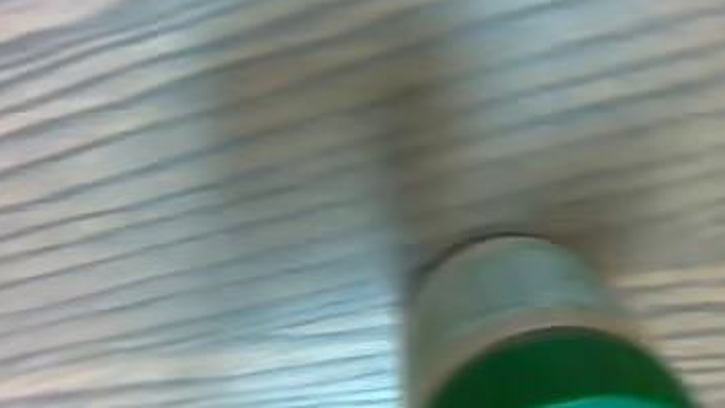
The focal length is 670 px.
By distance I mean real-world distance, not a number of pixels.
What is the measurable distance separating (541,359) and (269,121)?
99mm

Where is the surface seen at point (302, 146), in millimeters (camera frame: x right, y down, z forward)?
(-16, -16, 188)

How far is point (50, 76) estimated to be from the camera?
0.18 m

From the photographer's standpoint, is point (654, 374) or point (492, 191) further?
point (492, 191)

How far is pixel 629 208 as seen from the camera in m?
0.19

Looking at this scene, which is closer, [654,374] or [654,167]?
[654,374]

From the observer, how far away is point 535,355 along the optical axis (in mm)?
130

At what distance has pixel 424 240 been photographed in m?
0.20

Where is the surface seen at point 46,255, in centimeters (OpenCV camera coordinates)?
(-9.1, 1.5, 20.0)

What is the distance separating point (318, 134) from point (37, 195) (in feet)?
0.27

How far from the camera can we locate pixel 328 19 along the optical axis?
0.582 feet

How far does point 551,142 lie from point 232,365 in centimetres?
11.8

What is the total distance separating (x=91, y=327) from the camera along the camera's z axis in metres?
0.21

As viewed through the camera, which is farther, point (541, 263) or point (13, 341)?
point (13, 341)

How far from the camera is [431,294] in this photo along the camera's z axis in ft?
0.61

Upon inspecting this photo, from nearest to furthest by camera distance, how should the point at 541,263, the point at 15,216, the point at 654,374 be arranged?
the point at 654,374 → the point at 541,263 → the point at 15,216

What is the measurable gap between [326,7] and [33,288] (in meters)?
0.12

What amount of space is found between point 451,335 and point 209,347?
3.41 inches

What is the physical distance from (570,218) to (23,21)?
0.519ft

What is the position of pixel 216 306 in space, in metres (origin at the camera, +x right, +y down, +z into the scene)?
(-0.043, 0.031, 0.203)

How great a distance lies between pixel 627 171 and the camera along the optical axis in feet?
0.61

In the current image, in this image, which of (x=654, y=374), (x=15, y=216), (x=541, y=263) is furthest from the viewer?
(x=15, y=216)

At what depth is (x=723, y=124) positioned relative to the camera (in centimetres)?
18.2
